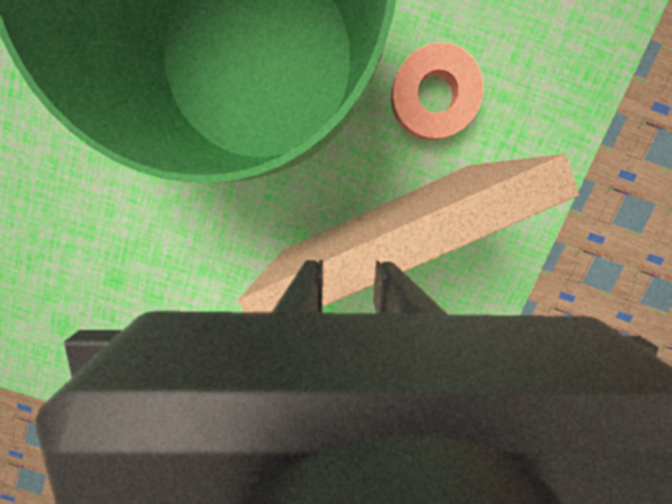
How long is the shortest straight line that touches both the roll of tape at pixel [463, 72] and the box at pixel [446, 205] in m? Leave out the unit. 0.030
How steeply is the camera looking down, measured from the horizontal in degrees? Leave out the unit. 79
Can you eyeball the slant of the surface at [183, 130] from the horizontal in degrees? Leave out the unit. 75
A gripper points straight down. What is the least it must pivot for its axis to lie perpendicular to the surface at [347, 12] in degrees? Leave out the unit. 74
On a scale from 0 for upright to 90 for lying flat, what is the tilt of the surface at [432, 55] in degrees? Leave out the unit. 90
